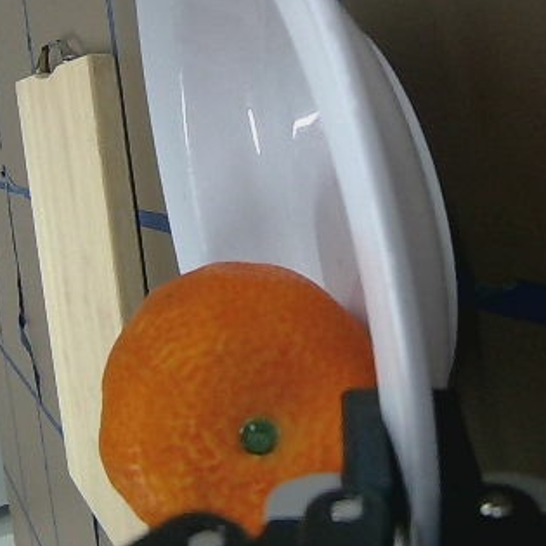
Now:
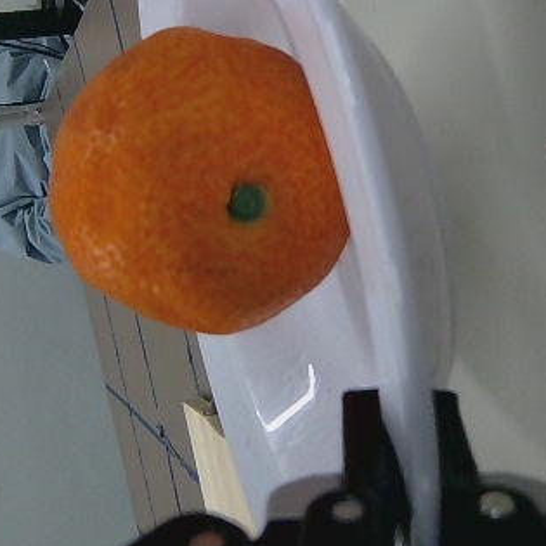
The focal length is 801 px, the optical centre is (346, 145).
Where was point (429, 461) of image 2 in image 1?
on the gripper
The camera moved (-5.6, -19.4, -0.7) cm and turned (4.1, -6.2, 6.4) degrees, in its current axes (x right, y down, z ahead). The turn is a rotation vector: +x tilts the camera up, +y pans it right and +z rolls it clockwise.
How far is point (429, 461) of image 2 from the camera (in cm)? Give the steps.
Match in image 1: it moves with the camera, so can't triangulate
Estimated depth ≈ 12.6 cm
